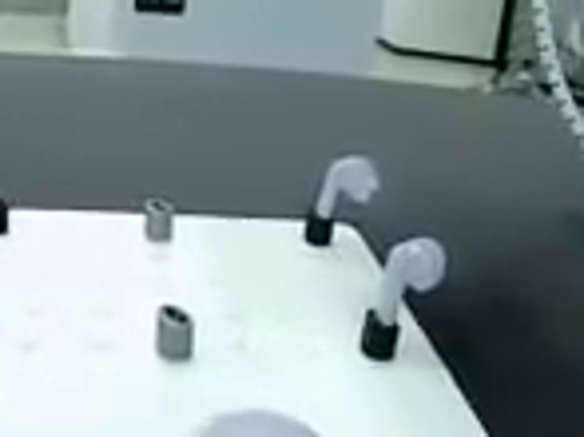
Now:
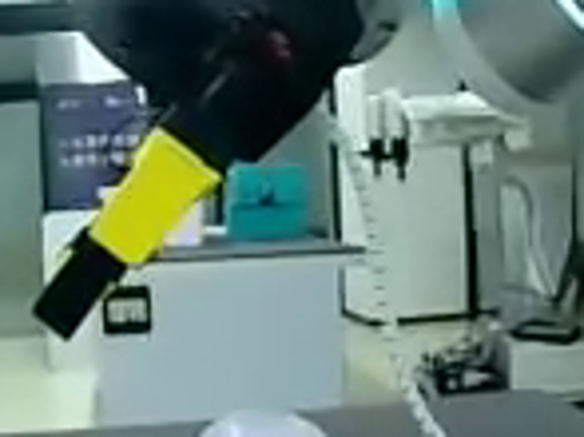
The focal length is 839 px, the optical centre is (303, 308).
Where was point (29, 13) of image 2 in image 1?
out of view
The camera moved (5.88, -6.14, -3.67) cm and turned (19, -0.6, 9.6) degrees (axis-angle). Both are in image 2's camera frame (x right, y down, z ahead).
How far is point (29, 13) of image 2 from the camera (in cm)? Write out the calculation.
Match in image 1: out of view, so can't triangulate
Depth by eye ≈ 441.6 cm
